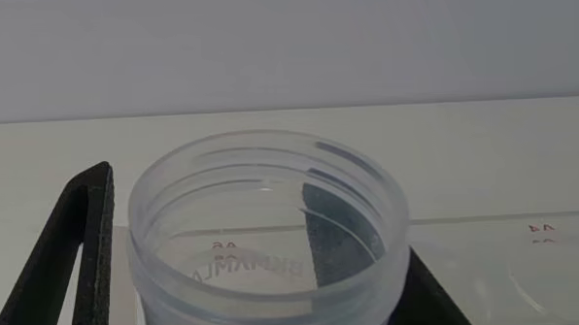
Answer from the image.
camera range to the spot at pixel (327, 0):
31.5 cm
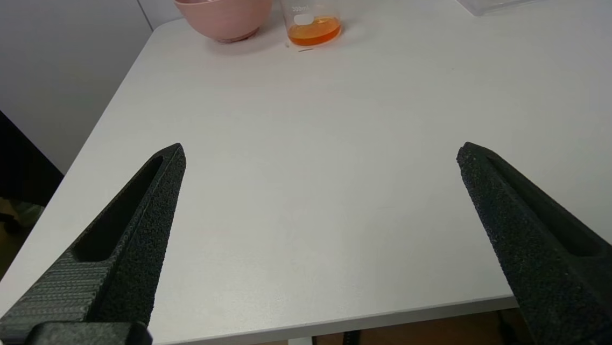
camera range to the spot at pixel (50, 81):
71.5 cm
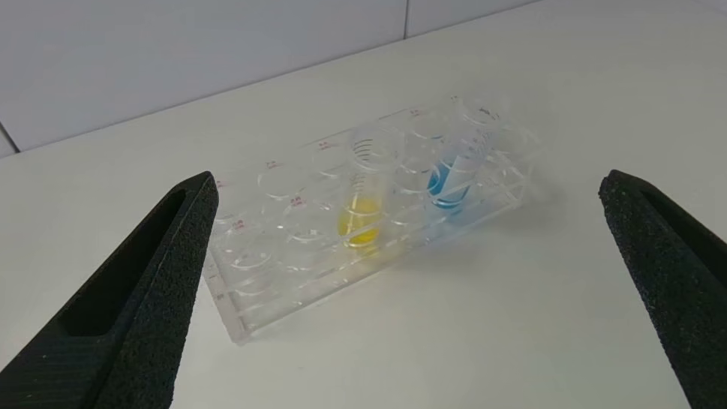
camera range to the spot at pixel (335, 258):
35.5 cm
